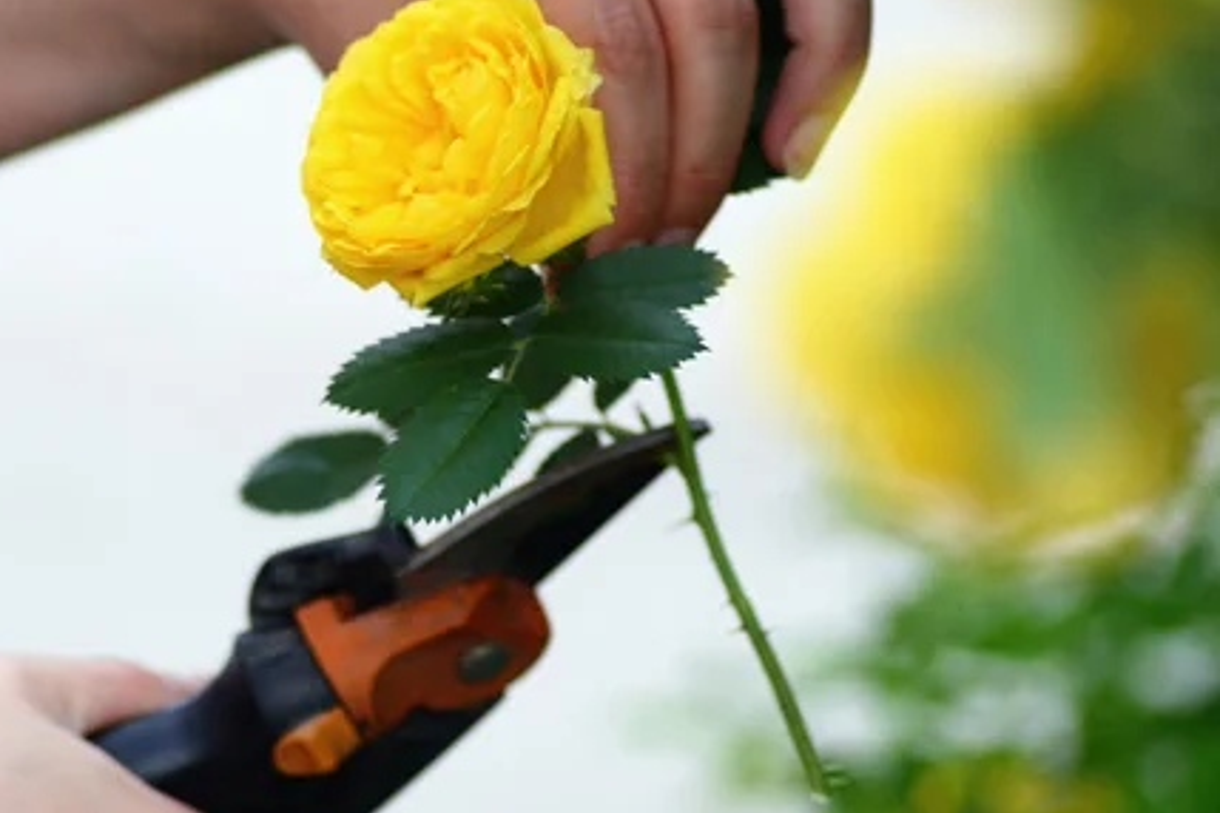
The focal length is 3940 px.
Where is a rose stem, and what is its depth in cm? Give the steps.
Position in the image: (740, 595)
Edge pixels: (661, 373), (820, 794)
Apparent size = √((820 − 661)² + (794 − 373)²) = 450 px
Actual size ≈ 6.7 cm
Distance = focal length × actual size ÷ apparent size = 3940 × 6.7 ÷ 450 = 58.7 cm
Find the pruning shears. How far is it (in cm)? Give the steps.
Position in the image: (376, 655)
Edge pixels: (183, 803), (701, 422)
Apparent size = √((701 − 183)² + (803 − 422)²) = 643 px
Actual size ≈ 11.0 cm
Distance = focal length × actual size ÷ apparent size = 3940 × 11.0 ÷ 643 = 67.4 cm
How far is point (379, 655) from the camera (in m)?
0.669
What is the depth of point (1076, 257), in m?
0.603
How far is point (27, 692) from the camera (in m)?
0.712
